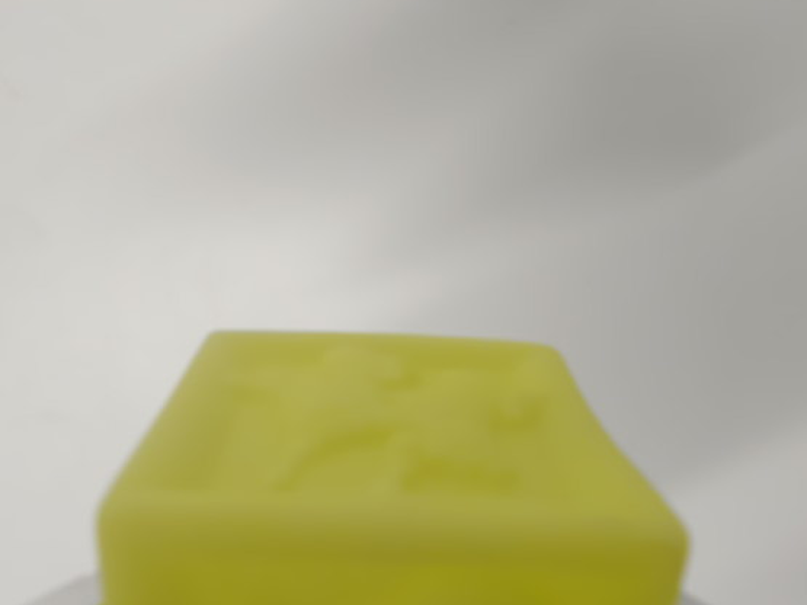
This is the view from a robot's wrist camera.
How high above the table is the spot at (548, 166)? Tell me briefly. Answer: Measured up from the table, the spot at (548, 166) is at 0.0 inches.
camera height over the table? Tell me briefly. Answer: The lens's height over the table is 10.7 inches.
